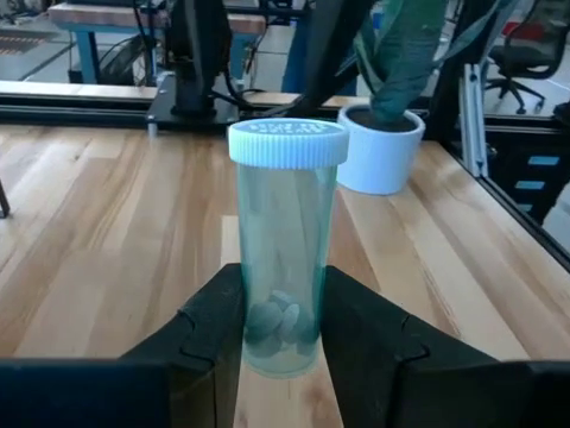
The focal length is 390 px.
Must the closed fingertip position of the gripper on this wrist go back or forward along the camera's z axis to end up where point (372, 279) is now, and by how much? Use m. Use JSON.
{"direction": "forward", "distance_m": 0.225}

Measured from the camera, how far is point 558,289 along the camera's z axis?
1.157 ft

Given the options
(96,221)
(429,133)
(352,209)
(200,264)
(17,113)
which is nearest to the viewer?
(200,264)

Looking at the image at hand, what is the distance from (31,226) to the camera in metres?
0.34

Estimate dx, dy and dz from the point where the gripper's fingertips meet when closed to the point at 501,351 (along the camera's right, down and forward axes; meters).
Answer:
(0.155, 0.079, 0.179)

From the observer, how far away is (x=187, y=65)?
0.50 meters

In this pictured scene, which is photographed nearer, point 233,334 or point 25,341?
point 233,334

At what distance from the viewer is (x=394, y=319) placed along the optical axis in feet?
0.24

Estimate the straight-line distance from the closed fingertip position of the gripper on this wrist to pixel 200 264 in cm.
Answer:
22.8

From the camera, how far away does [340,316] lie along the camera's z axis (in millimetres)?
86

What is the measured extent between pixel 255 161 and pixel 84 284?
0.27 metres

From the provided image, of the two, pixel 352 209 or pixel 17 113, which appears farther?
pixel 17 113

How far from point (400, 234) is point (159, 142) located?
32.8 centimetres

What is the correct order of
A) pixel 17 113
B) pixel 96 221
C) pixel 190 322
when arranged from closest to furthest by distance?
pixel 190 322 → pixel 96 221 → pixel 17 113

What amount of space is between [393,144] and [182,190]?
0.23 metres

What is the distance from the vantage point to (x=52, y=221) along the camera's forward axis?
347mm

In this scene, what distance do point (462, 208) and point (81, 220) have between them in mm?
405

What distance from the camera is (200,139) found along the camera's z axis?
20.63 inches

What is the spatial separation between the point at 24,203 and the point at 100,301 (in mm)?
168

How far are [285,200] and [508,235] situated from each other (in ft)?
1.32

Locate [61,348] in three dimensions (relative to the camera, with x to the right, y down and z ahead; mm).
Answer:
(-149, 90, 242)

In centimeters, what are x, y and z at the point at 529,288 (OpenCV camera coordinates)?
(21.0, 6.4, 34.8)

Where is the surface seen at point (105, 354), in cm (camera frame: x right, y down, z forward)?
(-11.9, 9.3, 24.4)

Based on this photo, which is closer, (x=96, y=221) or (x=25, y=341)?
(x=25, y=341)

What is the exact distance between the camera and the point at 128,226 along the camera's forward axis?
35.5cm

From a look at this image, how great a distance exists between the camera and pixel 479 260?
37.3cm

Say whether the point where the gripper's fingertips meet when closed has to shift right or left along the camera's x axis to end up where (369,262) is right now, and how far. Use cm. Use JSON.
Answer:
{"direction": "right", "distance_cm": 7.5}
